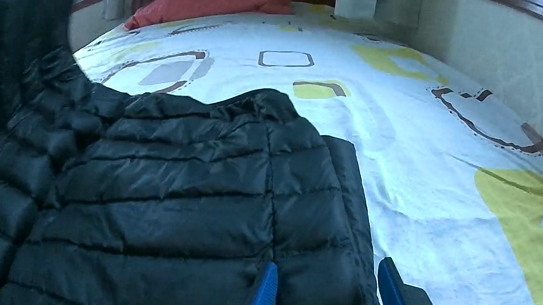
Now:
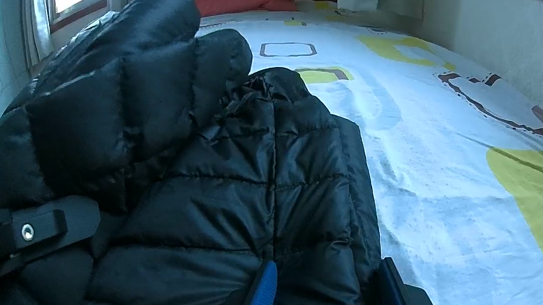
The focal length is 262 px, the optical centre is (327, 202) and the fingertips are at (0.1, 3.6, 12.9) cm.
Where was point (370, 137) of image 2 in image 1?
[366, 158]
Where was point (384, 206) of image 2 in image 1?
[379, 228]
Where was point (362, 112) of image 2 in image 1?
[359, 132]
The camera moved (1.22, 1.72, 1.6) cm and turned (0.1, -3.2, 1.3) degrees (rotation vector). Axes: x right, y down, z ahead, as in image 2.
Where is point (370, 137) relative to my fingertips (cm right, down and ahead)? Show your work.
Same point in image 1: (366, 158)
Lens distortion: too large to triangulate
Estimated depth ≈ 24.1 cm
Right of the camera ≈ 4.0 cm
Down from the camera ≈ -6.2 cm
Offset = (right, down, depth) - fingertips = (4.0, -6.2, 24.1) - (0.1, 3.6, 12.9) = (3.9, -9.8, 11.2) cm
Would closing now pinch that exact spot? no
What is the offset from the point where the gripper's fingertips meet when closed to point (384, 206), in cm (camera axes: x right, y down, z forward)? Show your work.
Same point in image 1: (379, 228)
Lens distortion: small
Without the rotation = (379, 228) rotated by (-0.1, 3.2, -1.3) degrees = (395, 227)
Parallax in y = 227 - 206 = 21 px
Pixels from centre = 227 - 202 = 25 px
Depth = (focal length × move down - pixels from centre × move ahead) / parallax = (262 × 1.72 - 25 × 1.6) / 21 = (450.64 - 40) / 21 = 410.64 / 21 = 19.6 cm
Right of the camera = (x - centre x) × depth / focal length = (384 - 327) × 19.6 / 262 = 4.3 cm
Down from the camera = (y - centre y) × depth / focal length = (206 - 202) × 19.6 / 262 = 0.3 cm
Offset = (right, down, depth) - fingertips = (4.3, 0.3, 19.6) - (0.1, 3.6, 12.9) = (4.2, -3.3, 6.7) cm
Would closing now pinch that exact spot? no
